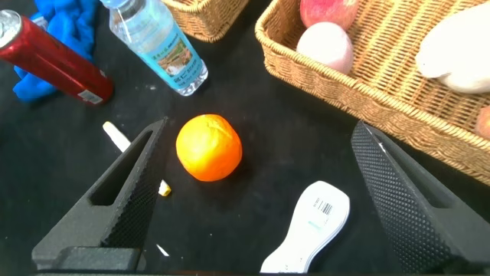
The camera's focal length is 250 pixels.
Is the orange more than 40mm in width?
yes

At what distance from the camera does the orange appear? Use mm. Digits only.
256

